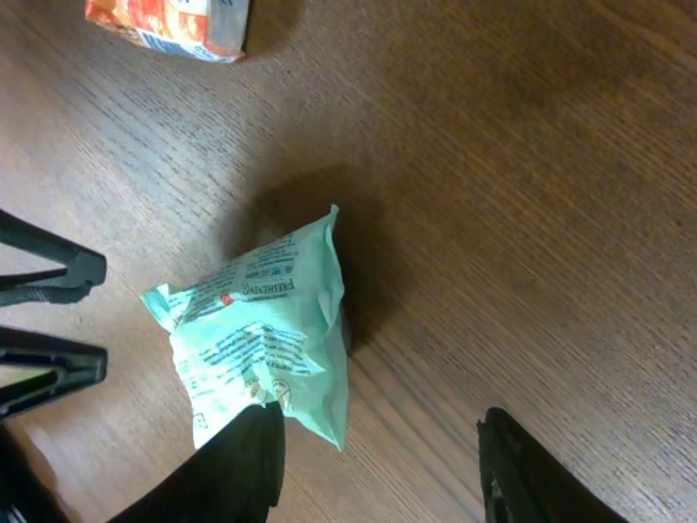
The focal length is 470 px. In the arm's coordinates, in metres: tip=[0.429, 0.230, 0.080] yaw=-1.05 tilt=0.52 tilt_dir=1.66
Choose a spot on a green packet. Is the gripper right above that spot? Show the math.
Green packet: pixel (253, 321)
Going straight down, the gripper lands at: (481, 310)
Offset right in the picture ≈ -0.077 m
Offset up in the picture ≈ -0.007 m
Picture right, in the arm's axes = (cos(yaw), sin(yaw)) = (cos(-1.05), sin(-1.05)) = (0.498, -0.867)
Picture up, in the arm's axes = (-sin(yaw), cos(yaw)) = (0.867, 0.498)
Move = offset right × picture right + offset up × picture up = -0.077 × (0.498, -0.867) + (-0.007) × (0.867, 0.498) = (-0.044, 0.063) m
Target = tip + move = (0.429, 0.230) + (-0.044, 0.063) = (0.385, 0.293) m
Distance to move = √((-0.044)² + 0.063²) = 0.077 m
Lined up (within 0.02 m)? 0.077 ≥ 0.02, so no
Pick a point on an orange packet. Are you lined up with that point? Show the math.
Orange packet: pixel (186, 28)
Going straight down, the gripper lands at: (481, 310)
Offset right in the picture ≈ -0.112 m
Offset up in the picture ≈ 0.101 m
Picture right, in the arm's axes = (cos(yaw), sin(yaw)) = (cos(-1.05), sin(-1.05)) = (0.498, -0.867)
Picture up, in the arm's axes = (-sin(yaw), cos(yaw)) = (0.867, 0.498)
Move = offset right × picture right + offset up × picture up = -0.112 × (0.498, -0.867) + 0.101 × (0.867, 0.498) = (0.032, 0.147) m
Target = tip + move = (0.429, 0.230) + (0.032, 0.147) = (0.461, 0.377) m
Distance to move = √(0.032² + 0.147²) = 0.150 m
Lined up (within 0.02 m)? 0.150 ≥ 0.02, so no
